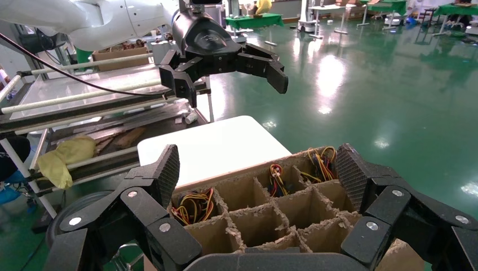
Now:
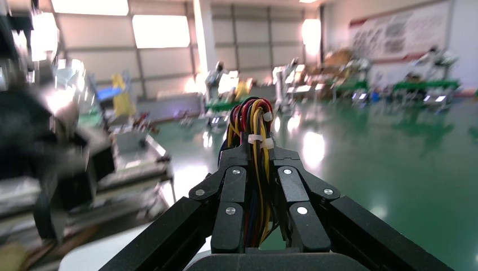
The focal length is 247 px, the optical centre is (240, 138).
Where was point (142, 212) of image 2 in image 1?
[179, 118]
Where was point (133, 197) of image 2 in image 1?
[168, 106]
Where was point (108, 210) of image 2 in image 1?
[149, 116]
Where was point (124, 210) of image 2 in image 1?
[163, 116]
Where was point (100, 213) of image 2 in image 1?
[142, 117]
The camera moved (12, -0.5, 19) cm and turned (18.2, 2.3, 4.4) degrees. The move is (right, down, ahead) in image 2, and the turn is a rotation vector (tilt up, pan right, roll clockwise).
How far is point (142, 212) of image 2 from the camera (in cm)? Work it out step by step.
Same point in image 1: (179, 118)
Lens distortion: small
With the camera's turn undone = (179, 118) rotated by (-18.2, -2.3, -4.4) degrees = (168, 203)
Parallax in x = 168 − 142 = 26 px
Pixels from centre = 168 − 240 = -72 px
Depth = (focal length × move right − pixels from centre × move ahead) / parallax = (247 × 12 − (-72) × 19) / 26 = (2964 − (-1368)) / 26 = 4332 / 26 = 166.6 cm
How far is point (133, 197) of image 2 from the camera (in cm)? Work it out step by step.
Same point in image 1: (168, 106)
Lens distortion: small
With the camera's turn undone = (168, 106) rotated by (-18.2, -2.3, -4.4) degrees = (157, 191)
Parallax in x = 157 − 133 = 24 px
Pixels from centre = 157 − 240 = -83 px
Depth = (focal length × move right − pixels from centre × move ahead) / parallax = (247 × 12 − (-83) × 19) / 24 = (2964 − (-1577)) / 24 = 4541 / 24 = 189.2 cm
